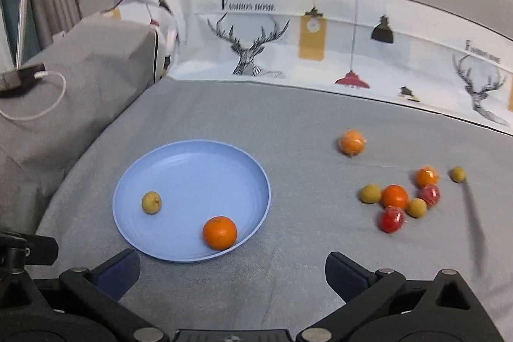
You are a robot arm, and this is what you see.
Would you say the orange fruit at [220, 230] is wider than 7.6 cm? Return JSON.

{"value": false}

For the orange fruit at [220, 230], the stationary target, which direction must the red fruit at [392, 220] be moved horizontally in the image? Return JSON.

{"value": "left"}

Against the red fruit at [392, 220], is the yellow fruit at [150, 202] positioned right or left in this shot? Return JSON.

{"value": "left"}

